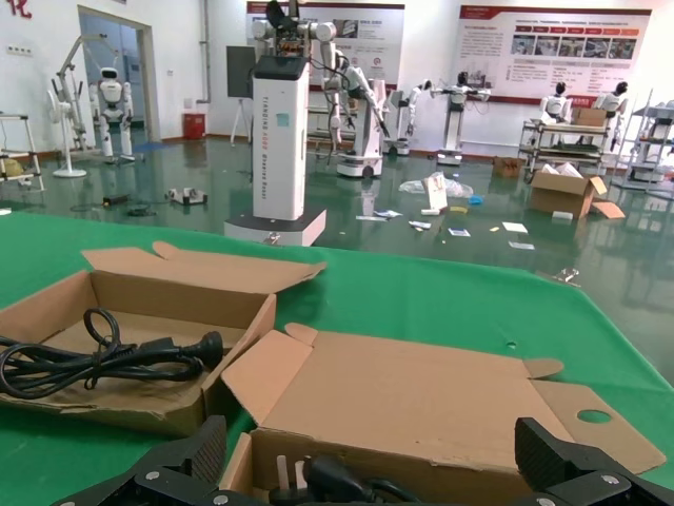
the spot at pixel [125, 207] observed depth - 3.85 m
Distance (the spot at pixel [199, 229], the spot at pixel [125, 207]) - 0.96 m
deeper of the spot at pixel [3, 369] and the spot at pixel [635, 206] - The spot at pixel [635, 206]
depth to the spot at pixel [507, 161] - 6.30 m
depth to the spot at pixel [612, 116] - 5.64 m
nearer of the spot at pixel [417, 69] and the spot at pixel [199, 229] - The spot at pixel [199, 229]
